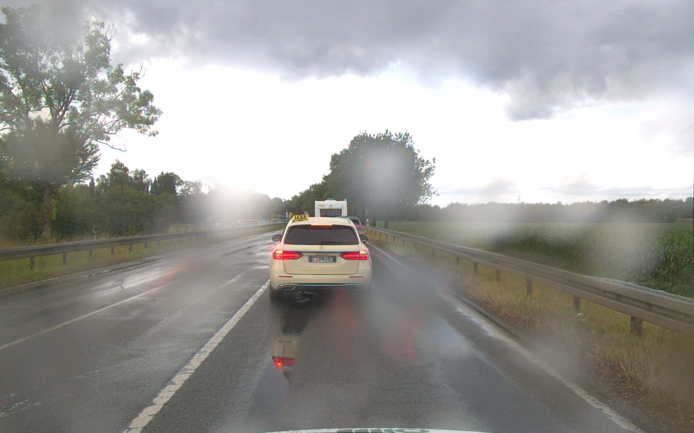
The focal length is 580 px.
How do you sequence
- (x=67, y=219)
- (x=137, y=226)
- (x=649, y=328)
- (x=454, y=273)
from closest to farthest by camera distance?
(x=649, y=328), (x=454, y=273), (x=67, y=219), (x=137, y=226)

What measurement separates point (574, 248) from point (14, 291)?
21.8m

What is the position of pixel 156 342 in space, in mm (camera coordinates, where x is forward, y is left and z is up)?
(6985, 2345, -1485)

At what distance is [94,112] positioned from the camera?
2942cm

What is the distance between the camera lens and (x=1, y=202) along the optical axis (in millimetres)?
50967

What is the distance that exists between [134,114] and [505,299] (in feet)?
75.3

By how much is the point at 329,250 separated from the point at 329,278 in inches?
16.9

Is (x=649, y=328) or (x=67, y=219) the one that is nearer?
(x=649, y=328)

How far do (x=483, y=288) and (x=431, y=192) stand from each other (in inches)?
2171

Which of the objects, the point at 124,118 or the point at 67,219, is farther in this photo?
the point at 67,219

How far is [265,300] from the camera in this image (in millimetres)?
10486

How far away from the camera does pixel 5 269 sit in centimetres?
1683

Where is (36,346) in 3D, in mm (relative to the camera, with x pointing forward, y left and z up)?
(6773, 3668, -1483)

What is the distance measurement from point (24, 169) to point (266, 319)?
42.0 metres

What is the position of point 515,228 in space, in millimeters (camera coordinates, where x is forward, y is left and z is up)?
(35337, -9878, -910)

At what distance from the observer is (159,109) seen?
32.0 metres

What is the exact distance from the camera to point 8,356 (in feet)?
21.0

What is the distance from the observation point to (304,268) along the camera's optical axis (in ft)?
31.5

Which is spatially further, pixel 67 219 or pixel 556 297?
pixel 67 219

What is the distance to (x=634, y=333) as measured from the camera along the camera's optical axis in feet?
22.3

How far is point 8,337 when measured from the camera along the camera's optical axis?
7.50 m

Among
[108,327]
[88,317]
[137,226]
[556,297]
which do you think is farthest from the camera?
[137,226]

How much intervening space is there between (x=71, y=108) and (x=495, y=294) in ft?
84.6
